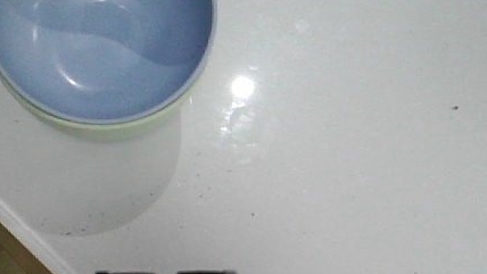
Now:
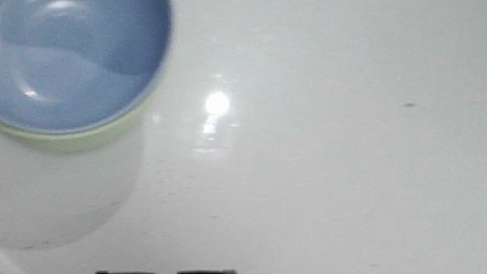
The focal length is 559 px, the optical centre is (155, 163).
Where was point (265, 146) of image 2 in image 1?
[302, 142]
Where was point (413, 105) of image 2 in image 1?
[458, 105]
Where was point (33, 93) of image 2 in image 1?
[70, 81]
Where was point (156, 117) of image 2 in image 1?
[192, 108]
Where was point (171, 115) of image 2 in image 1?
[207, 107]
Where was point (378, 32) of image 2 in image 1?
[426, 26]
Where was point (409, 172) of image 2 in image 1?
[450, 175]
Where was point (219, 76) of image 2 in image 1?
[258, 68]
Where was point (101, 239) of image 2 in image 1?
[134, 230]
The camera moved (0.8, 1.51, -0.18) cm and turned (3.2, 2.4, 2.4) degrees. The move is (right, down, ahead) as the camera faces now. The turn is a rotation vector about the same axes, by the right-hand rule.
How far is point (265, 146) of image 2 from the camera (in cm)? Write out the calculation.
Match in image 1: (302, 142)
Lens distortion: small
Corrected for the turn = (302, 142) rotated by (-3.2, -2.4, -2.4) degrees = (277, 168)
Parallax in y = 168 - 146 = 22 px
Pixels from centre = 168 - 163 = 5 px
Depth = (focal length · move down - pixels from centre · move ahead) / parallax = (559 · 1.51 - 5 · (-0.18)) / 22 = (844.09 - (-0.9)) / 22 = 844.99 / 22 = 38.4 cm
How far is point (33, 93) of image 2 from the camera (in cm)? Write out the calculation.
Match in image 1: (70, 81)
Lens distortion: small
Corrected for the turn = (70, 81) rotated by (-3.2, -2.4, -2.4) degrees = (44, 116)
Parallax in y = 116 - 93 = 23 px
Pixels from centre = 116 - 163 = -47 px
Depth = (focal length · move down - pixels from centre · move ahead) / parallax = (559 · 1.51 - (-47) · (-0.18)) / 23 = (844.09 - 8.46) / 23 = 835.63 / 23 = 36.3 cm
